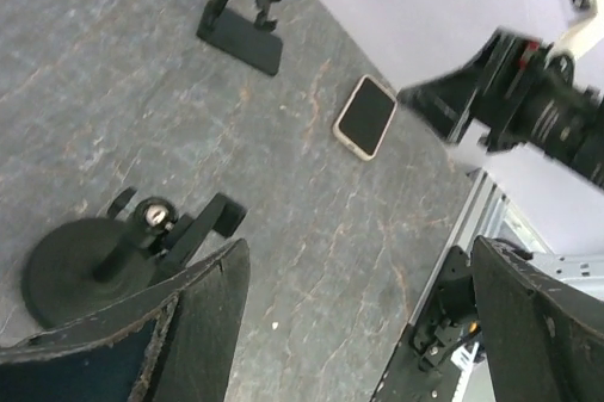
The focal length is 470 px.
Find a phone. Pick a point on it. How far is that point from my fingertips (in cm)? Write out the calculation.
Where the fingertips would meet: at (359, 244), depth ~ 14.9 cm
Phone: at (362, 124), depth ~ 71.1 cm
Forward = object depth - fingertip depth = 71.1 - 14.9 = 56.2 cm
Right of the fingertips ~ -0.3 cm
Down from the fingertips ~ -11.2 cm
Straight-line distance = sqrt(forward**2 + right**2 + down**2) = sqrt(56.2**2 + (-0.3)**2 + (-11.2)**2) = 57.3 cm
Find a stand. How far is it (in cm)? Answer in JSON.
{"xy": [236, 36], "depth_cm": 61.9}
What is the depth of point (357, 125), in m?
0.705
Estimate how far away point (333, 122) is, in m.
0.687
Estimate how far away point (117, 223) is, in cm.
43.3
